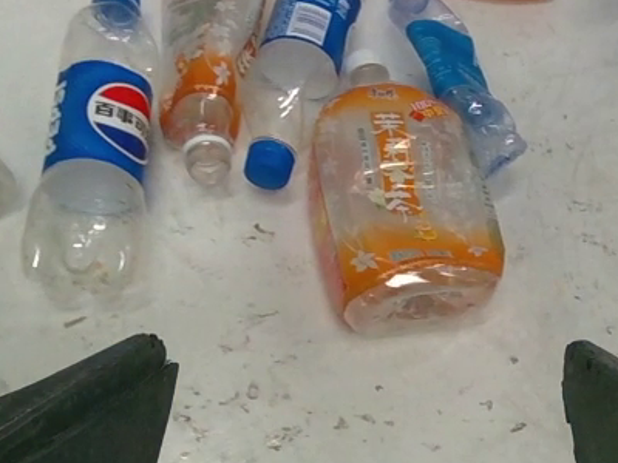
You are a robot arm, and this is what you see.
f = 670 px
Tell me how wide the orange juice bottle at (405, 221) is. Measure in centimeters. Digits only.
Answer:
10.5
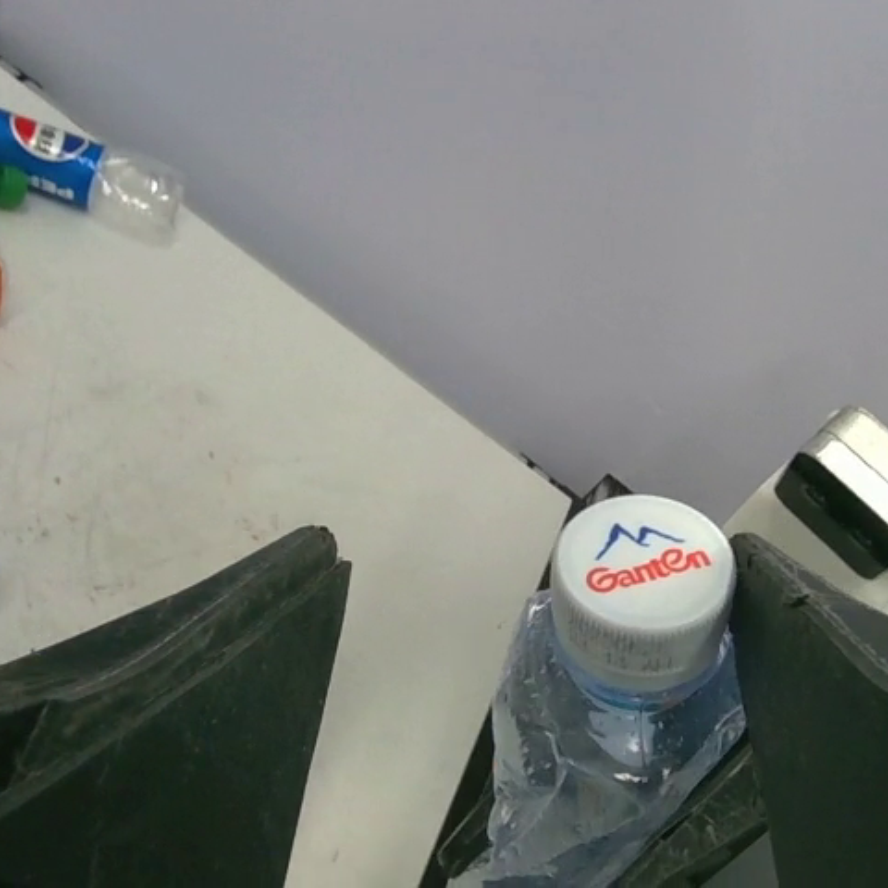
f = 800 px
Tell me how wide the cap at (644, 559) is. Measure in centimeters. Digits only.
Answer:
3.1
